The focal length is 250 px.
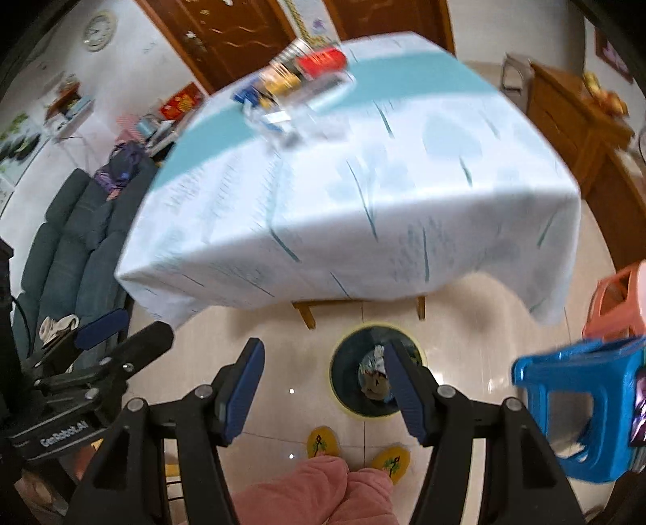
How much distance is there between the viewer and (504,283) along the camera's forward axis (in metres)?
0.31

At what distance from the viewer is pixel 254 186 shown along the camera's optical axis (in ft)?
0.86

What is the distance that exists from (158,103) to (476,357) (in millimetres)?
2858

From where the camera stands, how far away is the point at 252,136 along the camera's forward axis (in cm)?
32.3

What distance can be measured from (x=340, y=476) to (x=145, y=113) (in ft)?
9.79

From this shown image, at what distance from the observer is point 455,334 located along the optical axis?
2.328ft

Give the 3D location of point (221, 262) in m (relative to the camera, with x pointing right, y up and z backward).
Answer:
(-0.119, 0.018, -0.271)

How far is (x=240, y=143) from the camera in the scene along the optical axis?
1.073ft

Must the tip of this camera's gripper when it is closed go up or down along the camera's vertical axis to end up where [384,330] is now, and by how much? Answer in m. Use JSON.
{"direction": "down", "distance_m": 0.095}

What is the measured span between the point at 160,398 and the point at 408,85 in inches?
60.31

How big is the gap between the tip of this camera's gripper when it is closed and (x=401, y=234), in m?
0.13

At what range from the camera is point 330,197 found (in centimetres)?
21.3

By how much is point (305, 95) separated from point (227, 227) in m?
0.24

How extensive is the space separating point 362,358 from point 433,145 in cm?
67.3

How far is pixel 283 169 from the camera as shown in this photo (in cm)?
25.5

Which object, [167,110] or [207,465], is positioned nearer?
[207,465]

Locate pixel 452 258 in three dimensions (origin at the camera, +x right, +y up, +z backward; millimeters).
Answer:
(147, 22, -254)

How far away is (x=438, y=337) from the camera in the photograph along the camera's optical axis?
0.73 meters

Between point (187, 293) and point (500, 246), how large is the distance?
0.47 metres

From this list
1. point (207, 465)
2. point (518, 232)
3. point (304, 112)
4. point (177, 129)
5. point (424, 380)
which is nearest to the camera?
point (207, 465)

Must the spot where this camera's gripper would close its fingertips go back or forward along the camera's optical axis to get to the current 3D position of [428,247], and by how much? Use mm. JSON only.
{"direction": "forward", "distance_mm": 102}

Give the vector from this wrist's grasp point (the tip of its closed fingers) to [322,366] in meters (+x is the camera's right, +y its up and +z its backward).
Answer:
(-0.004, -0.269, -0.686)

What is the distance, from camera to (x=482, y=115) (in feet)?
0.64

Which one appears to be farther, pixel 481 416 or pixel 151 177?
pixel 151 177

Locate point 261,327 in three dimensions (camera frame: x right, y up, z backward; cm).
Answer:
(-25.1, -19.8, -95.6)

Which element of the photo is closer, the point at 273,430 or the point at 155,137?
the point at 273,430

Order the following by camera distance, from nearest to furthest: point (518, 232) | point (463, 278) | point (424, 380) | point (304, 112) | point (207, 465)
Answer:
point (207, 465) < point (424, 380) < point (518, 232) < point (304, 112) < point (463, 278)
